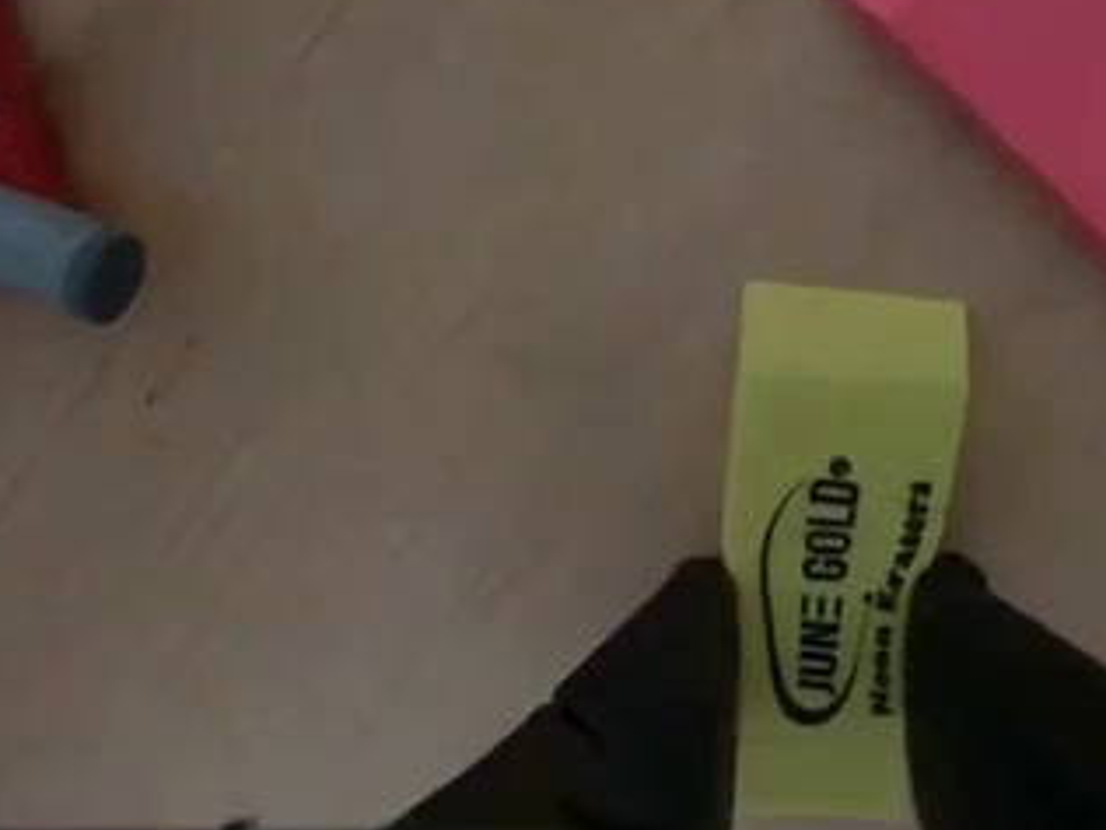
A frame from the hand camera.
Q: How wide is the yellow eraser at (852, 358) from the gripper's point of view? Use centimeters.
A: 1.8 centimeters
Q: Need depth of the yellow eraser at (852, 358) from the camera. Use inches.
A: 3.7 inches
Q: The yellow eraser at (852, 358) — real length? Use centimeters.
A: 4.9 centimeters
